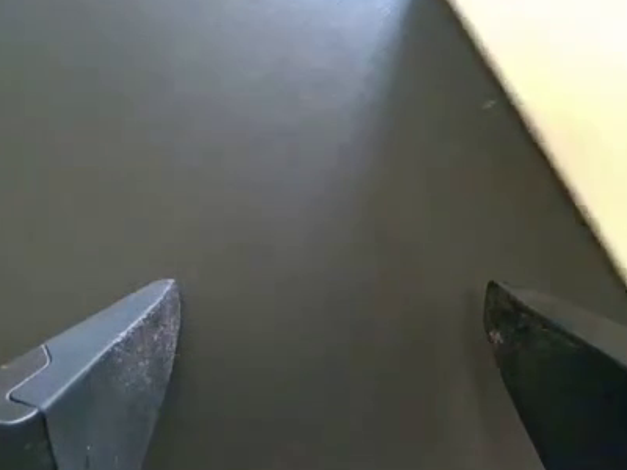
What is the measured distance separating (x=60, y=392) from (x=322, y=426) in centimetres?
6.8

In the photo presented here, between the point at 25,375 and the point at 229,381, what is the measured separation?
2.17 inches

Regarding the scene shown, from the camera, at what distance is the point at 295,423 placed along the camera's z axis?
116 millimetres

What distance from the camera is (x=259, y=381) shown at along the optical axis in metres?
0.12

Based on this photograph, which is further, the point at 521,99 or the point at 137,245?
the point at 521,99

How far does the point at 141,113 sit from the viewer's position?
129 mm

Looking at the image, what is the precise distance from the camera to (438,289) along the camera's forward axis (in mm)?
131

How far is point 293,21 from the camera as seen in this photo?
0.474 feet

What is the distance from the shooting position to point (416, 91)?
0.475ft

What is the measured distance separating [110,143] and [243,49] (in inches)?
1.75

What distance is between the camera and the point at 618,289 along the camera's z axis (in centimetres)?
13.8

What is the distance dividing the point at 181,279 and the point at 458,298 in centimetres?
6.9

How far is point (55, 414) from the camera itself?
6.1 cm

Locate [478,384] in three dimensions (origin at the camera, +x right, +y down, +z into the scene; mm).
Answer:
(41, 37, 127)

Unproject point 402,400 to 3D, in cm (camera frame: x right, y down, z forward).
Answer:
(2.1, 3.9, 12.2)

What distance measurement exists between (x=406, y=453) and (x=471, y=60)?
0.360ft

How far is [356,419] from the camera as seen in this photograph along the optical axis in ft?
0.39

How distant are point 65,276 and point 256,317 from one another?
45 mm

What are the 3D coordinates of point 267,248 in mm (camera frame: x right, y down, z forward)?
(-12, 3, 126)

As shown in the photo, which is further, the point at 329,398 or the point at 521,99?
the point at 521,99
